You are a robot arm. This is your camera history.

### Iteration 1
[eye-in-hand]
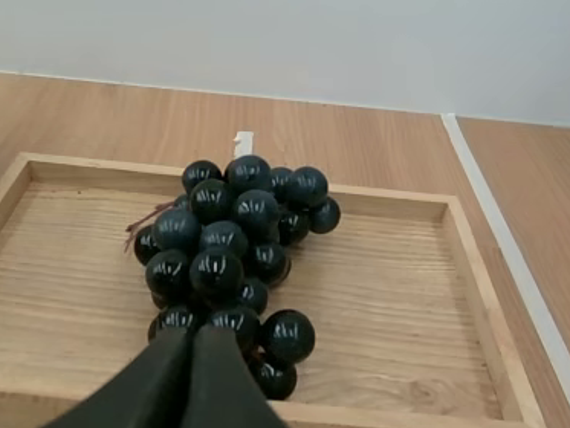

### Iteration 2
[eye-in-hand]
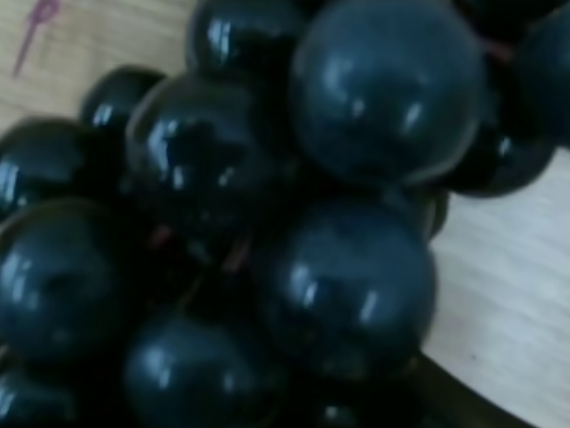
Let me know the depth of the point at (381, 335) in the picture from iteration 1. 28 centimetres
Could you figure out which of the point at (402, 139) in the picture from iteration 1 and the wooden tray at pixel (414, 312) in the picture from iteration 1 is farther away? the point at (402, 139) in the picture from iteration 1
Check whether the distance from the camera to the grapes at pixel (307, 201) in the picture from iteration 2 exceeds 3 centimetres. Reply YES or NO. YES
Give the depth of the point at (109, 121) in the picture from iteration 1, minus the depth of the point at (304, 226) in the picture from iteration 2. 36 centimetres
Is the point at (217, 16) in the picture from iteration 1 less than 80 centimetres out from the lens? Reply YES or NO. YES
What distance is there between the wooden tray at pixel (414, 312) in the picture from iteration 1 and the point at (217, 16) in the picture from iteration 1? 27 centimetres
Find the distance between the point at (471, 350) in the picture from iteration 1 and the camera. 28 centimetres
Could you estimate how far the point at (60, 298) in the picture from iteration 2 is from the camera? 7 centimetres
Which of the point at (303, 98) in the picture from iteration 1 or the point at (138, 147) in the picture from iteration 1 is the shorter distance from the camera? the point at (138, 147) in the picture from iteration 1
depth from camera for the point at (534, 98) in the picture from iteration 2 8 centimetres
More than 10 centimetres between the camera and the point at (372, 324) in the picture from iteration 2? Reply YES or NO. NO
